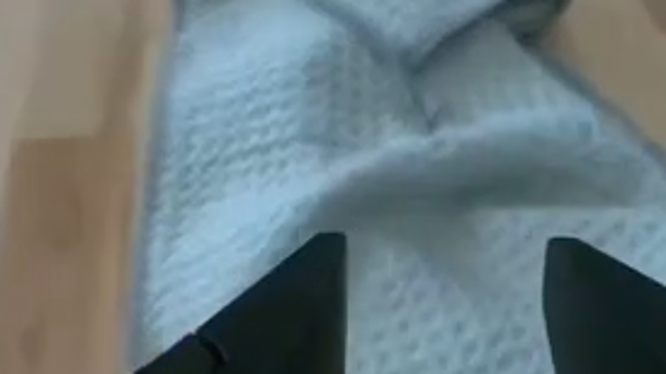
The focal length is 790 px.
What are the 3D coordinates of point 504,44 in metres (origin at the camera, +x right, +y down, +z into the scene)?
(0.064, -0.053, 0.289)

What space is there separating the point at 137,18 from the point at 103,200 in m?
0.09

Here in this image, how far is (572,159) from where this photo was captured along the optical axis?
0.25 metres

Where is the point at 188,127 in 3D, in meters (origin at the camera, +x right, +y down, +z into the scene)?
(-0.050, -0.021, 0.280)

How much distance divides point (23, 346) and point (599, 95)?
0.689ft

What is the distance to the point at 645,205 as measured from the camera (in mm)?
242

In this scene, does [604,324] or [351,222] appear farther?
[351,222]

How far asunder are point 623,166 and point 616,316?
7.16 inches

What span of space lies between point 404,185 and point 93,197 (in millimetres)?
103

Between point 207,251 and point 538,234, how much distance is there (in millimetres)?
103

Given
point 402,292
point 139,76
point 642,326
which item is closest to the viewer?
point 642,326

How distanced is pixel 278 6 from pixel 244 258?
4.71 inches

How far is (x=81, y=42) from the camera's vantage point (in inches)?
12.33

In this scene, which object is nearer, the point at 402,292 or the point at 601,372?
the point at 601,372

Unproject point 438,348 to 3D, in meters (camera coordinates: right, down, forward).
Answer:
(0.030, 0.045, 0.222)

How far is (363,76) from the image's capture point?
280 mm

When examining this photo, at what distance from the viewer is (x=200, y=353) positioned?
0.07 m

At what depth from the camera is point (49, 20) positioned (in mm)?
321

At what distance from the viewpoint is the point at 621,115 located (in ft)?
0.91

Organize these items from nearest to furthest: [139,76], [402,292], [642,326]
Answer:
[642,326] < [402,292] < [139,76]

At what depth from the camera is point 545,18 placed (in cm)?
30.7

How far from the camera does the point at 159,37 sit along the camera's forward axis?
0.31 meters

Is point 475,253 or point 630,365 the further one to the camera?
point 475,253
